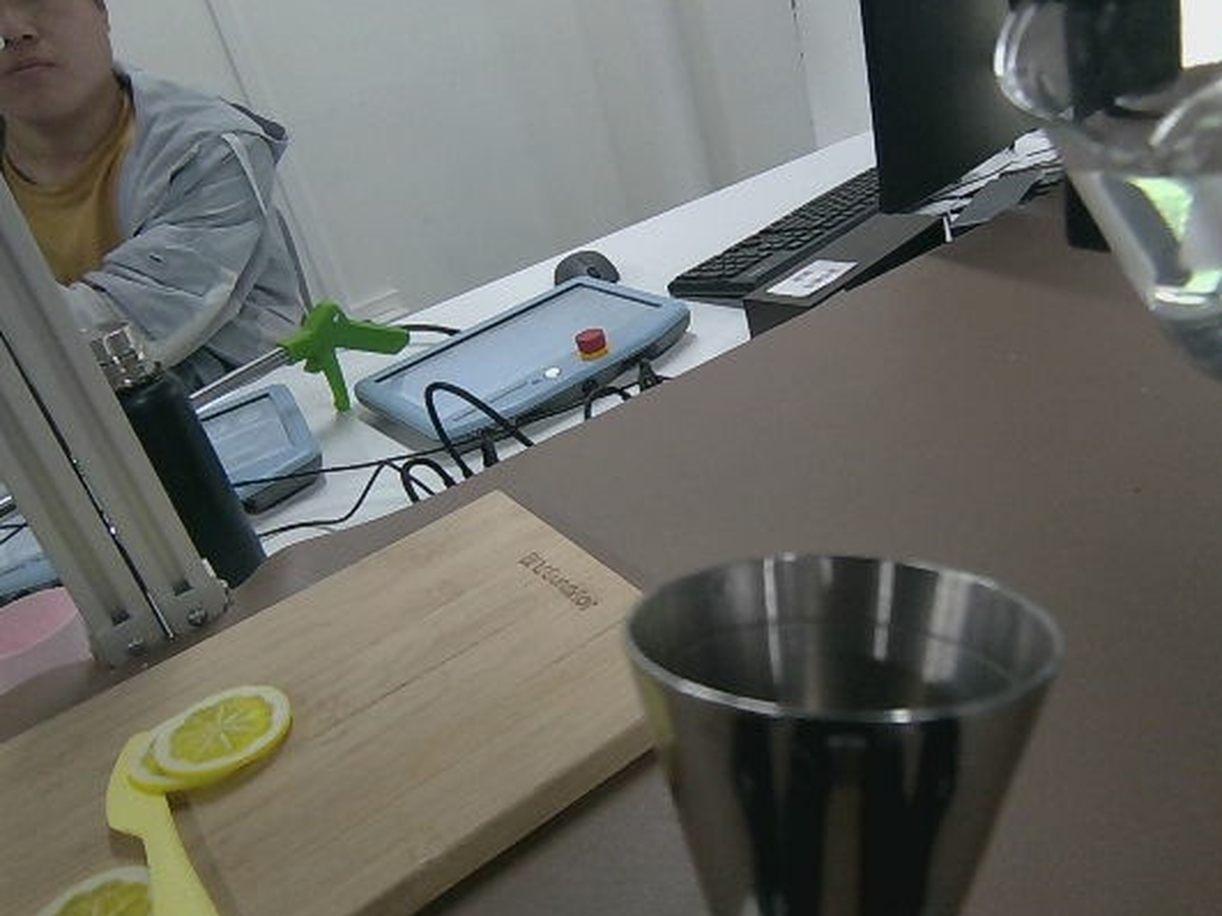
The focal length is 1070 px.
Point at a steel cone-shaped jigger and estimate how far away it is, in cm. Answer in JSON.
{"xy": [877, 744], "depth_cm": 11.7}
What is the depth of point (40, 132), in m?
1.178
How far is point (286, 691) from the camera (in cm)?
50.6
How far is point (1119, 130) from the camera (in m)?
0.151
